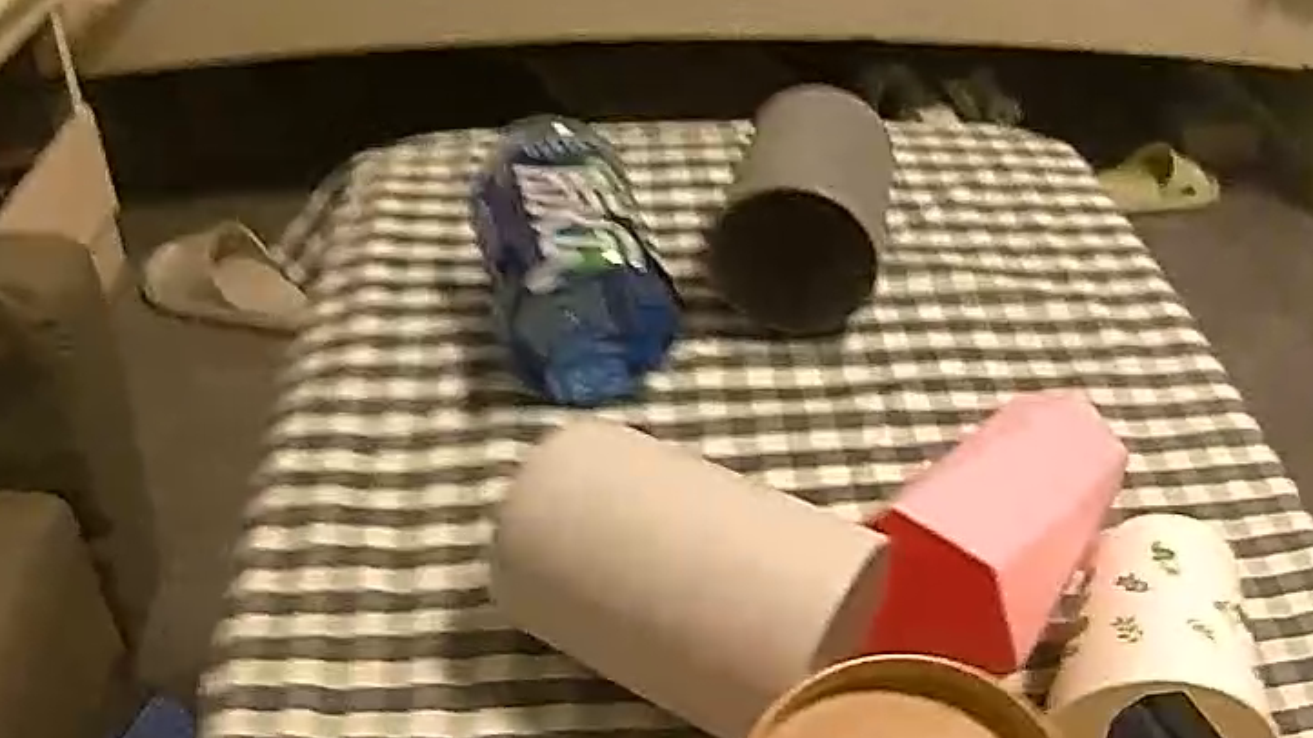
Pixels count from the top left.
if the fingers only open to 12 centimeters, is the grey cup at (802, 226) too wide for them?

no

In the displayed image, does the pink box at (995, 529) lie down or up relative to the grey cup?

down

versus the grey cup, is the pink box at (995, 529) farther or closer in camera depth?

closer

To place the pink box at (995, 529) at the horizontal centre of the image, should we move it left or right?

left

